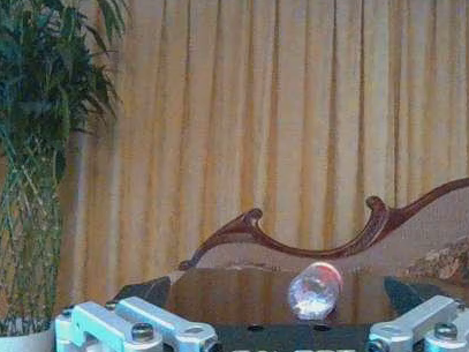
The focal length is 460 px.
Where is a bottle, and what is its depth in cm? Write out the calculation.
Pixel: (314, 292)
Edge pixels: (298, 274), (332, 308)
Span in pixels = sqrt((332 - 298)**2 + (308 - 274)**2) = 48 px
Physical span ~ 6.5 cm
Depth = focal length * physical span / span in pixels = 460 * 6.5 / 48 = 62.3 cm
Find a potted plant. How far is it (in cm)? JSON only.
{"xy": [27, 67], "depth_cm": 192.7}
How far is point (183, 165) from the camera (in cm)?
271.3
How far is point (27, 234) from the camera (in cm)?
206.1
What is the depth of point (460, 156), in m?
2.680
